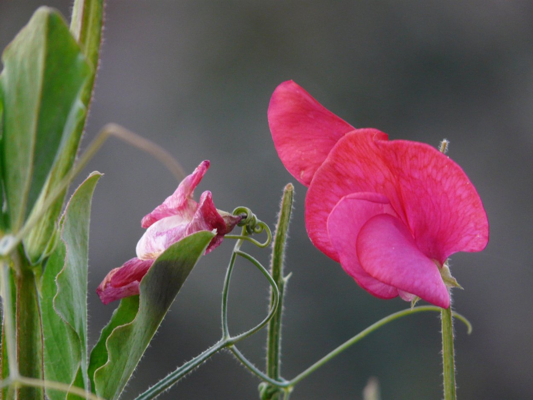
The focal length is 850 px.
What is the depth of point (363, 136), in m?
0.108
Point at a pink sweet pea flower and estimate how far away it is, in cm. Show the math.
Position in the image: (377, 199)
Edges: (270, 105), (449, 298)
Span in pixels = sqrt((449 - 270)^2 + (298 - 105)^2) = 263 px
Physical span: about 3.4 cm
Depth = focal length * physical span / span in pixels = 850 * 3.4 / 263 = 11.0 cm
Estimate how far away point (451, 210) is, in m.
0.108
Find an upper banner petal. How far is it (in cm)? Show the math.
Position in the image: (437, 199)
Edges: (398, 140), (470, 250)
Span in pixels = sqrt((470 - 398)^2 + (250 - 140)^2) = 131 px
Physical span: about 1.7 cm
Depth = focal length * physical span / span in pixels = 850 * 1.7 / 131 = 11.0 cm
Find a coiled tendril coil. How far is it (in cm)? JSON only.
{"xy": [251, 227], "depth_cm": 12.4}
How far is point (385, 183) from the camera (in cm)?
11.2
